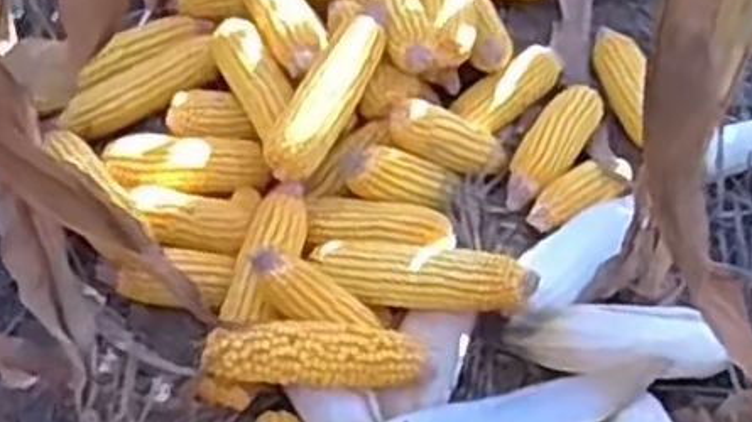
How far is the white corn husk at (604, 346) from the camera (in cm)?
95.7
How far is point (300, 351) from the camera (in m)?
0.896
